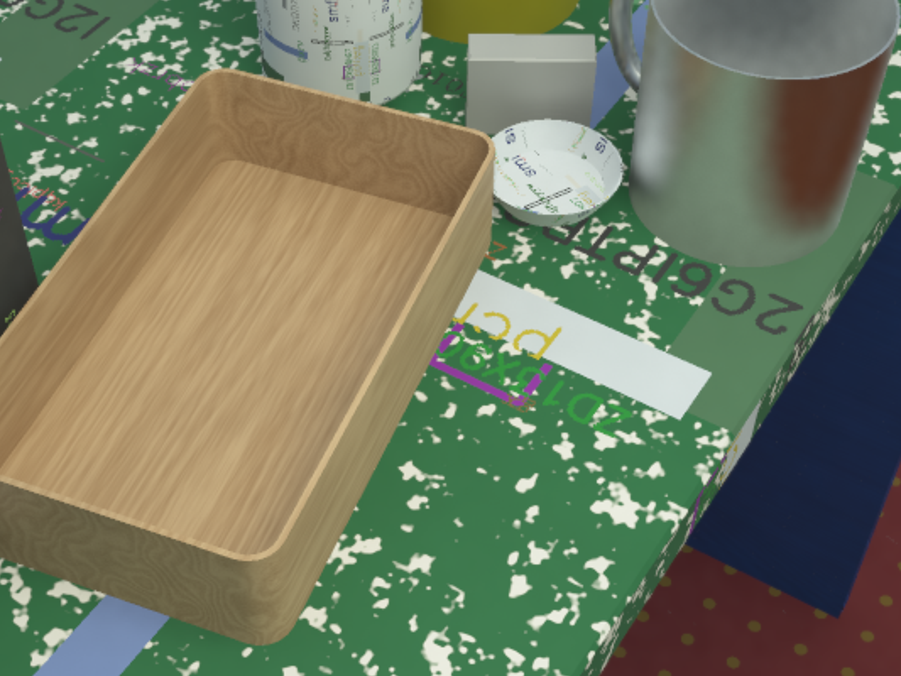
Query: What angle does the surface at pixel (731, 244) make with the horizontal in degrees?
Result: 89°
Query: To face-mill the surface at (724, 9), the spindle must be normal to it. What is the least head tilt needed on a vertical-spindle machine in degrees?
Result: 89°
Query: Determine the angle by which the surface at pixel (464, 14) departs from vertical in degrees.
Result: 0°
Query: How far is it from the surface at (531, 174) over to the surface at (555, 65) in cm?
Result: 4.7 cm
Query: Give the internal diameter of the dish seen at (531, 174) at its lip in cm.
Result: 5.9 cm
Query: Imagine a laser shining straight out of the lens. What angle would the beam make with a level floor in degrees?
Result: 47°
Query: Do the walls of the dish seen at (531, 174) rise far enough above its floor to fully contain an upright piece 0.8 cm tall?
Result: yes
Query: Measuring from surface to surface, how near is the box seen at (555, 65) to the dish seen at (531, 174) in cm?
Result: 0.6 cm
